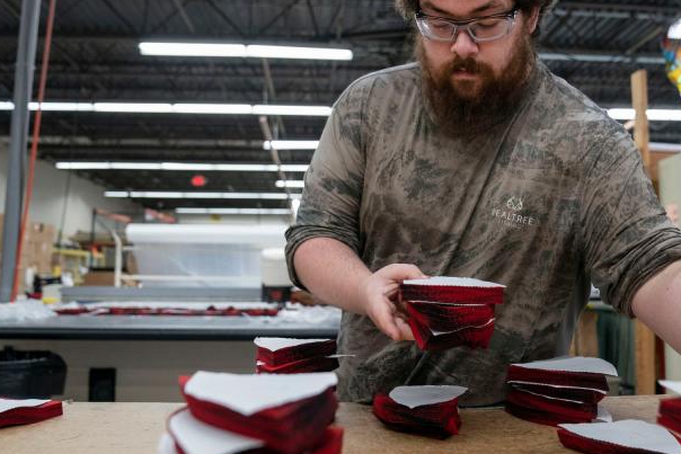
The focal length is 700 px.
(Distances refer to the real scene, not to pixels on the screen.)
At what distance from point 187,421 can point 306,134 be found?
48.9 ft

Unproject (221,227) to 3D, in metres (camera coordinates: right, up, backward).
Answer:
(-0.62, 0.00, -3.74)

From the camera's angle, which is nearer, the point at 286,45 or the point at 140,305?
the point at 140,305

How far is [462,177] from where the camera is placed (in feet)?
4.35

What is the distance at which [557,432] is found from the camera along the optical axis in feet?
3.38

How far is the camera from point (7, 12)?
9.13m

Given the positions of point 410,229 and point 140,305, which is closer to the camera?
point 410,229

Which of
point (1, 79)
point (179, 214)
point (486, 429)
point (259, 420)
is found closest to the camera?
point (259, 420)

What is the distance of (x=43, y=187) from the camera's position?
1728 centimetres

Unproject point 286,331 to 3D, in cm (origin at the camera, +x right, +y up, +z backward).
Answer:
(-21, -42, -289)

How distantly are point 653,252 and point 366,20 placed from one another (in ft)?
28.4

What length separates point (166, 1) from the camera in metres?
9.11

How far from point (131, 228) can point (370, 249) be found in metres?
2.47

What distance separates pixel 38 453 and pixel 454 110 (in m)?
0.88

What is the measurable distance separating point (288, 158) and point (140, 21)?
7774mm

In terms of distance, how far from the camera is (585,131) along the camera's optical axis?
1269 millimetres

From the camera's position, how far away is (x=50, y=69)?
36.6 ft

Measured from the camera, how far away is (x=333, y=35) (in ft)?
30.9

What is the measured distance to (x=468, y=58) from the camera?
125 cm

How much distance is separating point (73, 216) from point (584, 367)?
19.8 metres

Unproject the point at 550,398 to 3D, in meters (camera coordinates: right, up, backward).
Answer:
(0.34, -0.27, -1.11)

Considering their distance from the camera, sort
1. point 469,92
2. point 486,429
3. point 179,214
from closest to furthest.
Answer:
point 486,429, point 469,92, point 179,214

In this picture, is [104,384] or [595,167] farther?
[104,384]
